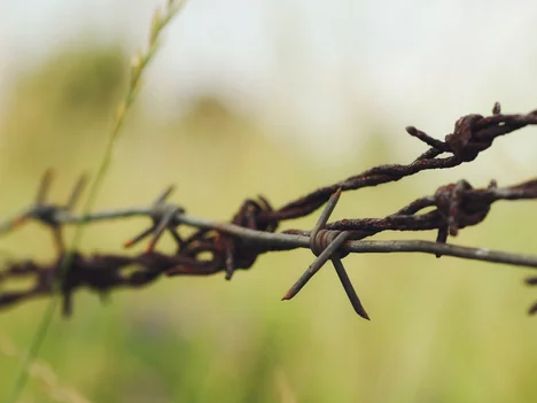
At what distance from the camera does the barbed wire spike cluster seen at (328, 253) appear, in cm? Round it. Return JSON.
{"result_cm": 23}

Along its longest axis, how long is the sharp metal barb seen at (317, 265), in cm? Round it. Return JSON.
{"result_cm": 2}

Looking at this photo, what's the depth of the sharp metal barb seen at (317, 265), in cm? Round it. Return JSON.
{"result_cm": 23}

